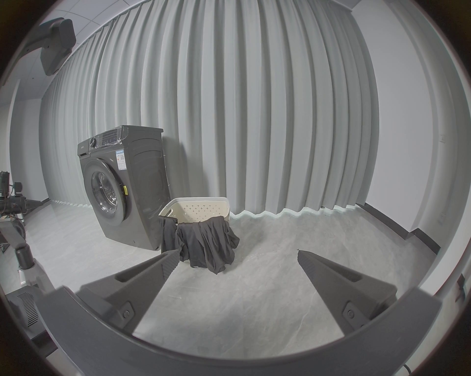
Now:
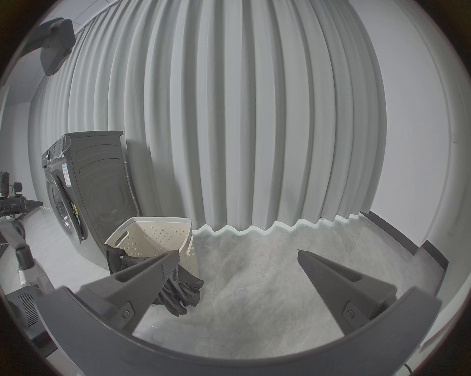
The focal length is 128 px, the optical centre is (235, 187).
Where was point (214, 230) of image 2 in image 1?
[235, 213]
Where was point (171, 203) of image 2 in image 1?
[199, 190]
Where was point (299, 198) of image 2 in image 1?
[304, 188]
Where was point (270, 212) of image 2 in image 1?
[280, 199]
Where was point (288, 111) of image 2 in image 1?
[295, 119]
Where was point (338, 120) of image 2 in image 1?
[335, 126]
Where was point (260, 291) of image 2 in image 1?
[277, 255]
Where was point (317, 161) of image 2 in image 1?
[318, 159]
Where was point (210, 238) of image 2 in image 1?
[231, 220]
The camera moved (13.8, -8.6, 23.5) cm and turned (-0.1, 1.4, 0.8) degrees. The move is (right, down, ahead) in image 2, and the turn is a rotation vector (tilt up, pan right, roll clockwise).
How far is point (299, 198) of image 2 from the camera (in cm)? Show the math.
In image 1: (304, 188)
Lens distortion: too large to triangulate
Estimated depth ≈ 93.2 cm
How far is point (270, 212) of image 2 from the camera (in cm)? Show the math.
In image 1: (280, 199)
Lens distortion: small
Corrected for the turn = (280, 199) rotated by (0.1, -1.4, -0.8) degrees = (277, 198)
Shift in y = 198 - 212 = -14 px
Pixels from centre = 198 - 187 = 11 px
Depth = (focal length × move down - pixels from centre × move ahead) / shift = (128 × (-8.6) - 11 × 23.5) / (-14) = (-1100.8 - 258.5) / (-14) = -1359.3 / (-14) = 97.1 cm
